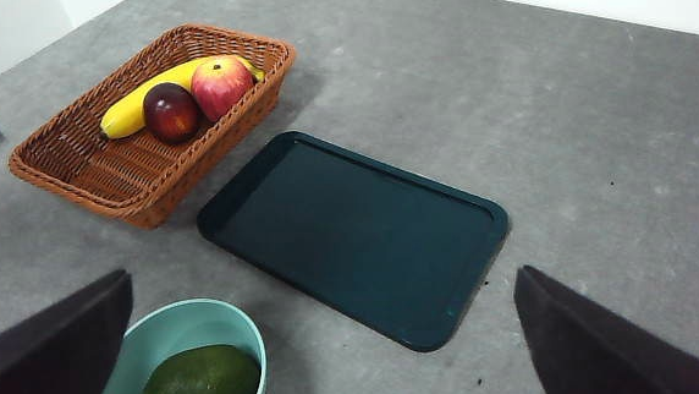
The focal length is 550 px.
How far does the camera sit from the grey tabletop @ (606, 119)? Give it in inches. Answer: The camera is 23.0 inches from the grey tabletop @ (606, 119).
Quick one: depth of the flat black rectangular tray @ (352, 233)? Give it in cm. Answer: 50.9 centimetres, roughly.
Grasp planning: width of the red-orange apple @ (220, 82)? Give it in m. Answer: Approximately 0.066 metres.
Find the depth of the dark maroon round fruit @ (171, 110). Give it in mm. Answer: It's about 590 millimetres away.
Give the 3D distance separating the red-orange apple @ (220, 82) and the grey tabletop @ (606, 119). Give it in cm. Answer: ~41.2 centimetres
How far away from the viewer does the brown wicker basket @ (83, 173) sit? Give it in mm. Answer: About 605 millimetres.
